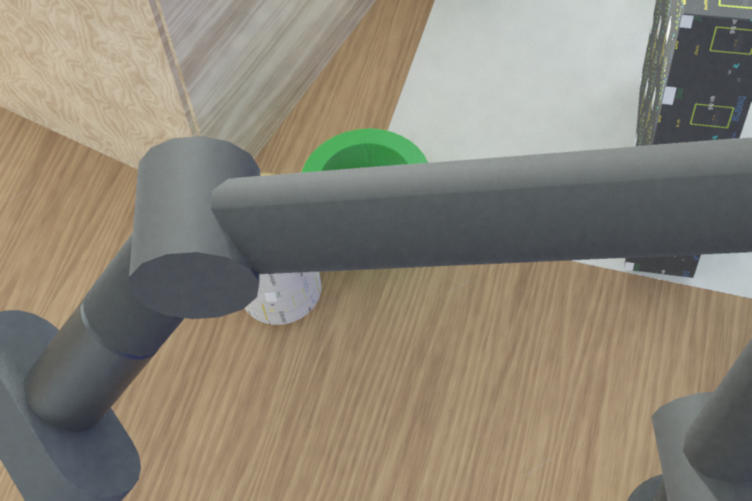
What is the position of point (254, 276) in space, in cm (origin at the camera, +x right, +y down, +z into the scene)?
(-5.6, 1.2, 51.9)

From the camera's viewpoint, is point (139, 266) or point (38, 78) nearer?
point (139, 266)

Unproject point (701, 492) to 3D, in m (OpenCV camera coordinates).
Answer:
(0.181, 0.135, 0.628)

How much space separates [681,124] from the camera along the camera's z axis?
29.32 inches

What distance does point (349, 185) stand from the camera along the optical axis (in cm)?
49.4

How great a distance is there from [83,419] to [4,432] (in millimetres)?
44

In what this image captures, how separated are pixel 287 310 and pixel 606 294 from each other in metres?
0.252

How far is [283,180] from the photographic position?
0.512 metres

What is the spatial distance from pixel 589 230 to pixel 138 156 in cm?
59.5

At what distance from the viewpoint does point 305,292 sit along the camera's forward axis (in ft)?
2.865

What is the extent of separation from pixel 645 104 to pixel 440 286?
21.7 centimetres

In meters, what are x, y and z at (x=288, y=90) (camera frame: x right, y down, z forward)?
(-0.077, -0.141, 0.996)

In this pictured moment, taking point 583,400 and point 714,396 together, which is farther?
point 583,400

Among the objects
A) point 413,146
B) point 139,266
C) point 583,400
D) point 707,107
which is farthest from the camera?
point 413,146

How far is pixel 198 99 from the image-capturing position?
2.843 feet

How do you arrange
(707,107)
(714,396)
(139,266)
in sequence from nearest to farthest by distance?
(139,266) < (714,396) < (707,107)

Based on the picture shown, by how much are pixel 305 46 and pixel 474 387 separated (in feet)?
1.122

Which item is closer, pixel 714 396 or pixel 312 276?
pixel 714 396

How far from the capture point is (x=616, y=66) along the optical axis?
1020 millimetres

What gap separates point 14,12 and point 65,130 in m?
0.151

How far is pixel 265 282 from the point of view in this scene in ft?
2.752

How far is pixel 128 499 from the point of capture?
828 millimetres

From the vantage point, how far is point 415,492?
2.680 feet
